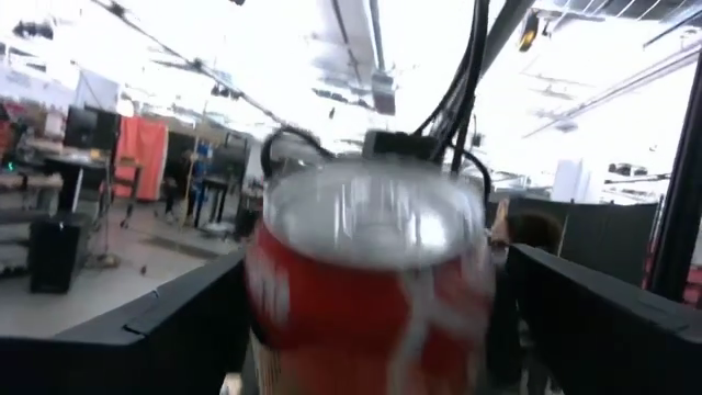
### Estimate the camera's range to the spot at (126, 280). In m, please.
approx. 3.20 m

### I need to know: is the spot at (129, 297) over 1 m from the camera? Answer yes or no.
yes

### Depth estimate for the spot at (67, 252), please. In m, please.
approx. 2.79 m

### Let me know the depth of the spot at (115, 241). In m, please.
approx. 4.21 m

